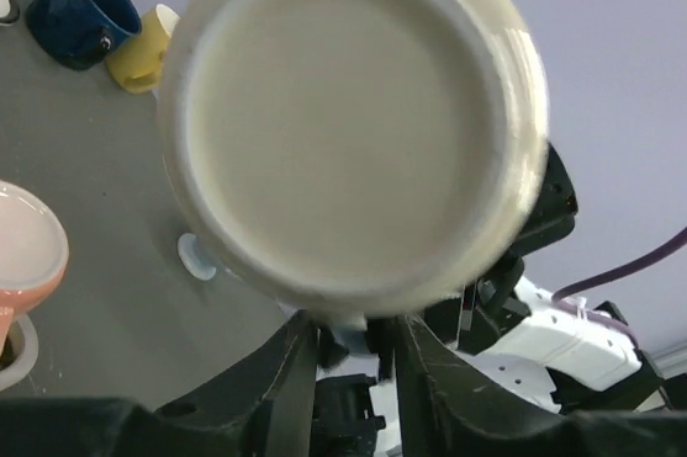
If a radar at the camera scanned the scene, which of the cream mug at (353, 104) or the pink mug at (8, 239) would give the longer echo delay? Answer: The pink mug
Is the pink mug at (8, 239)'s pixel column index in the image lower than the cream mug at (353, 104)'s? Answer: Yes
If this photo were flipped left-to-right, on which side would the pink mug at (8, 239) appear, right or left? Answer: Right
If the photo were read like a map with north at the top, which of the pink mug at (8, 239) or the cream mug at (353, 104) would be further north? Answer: The cream mug
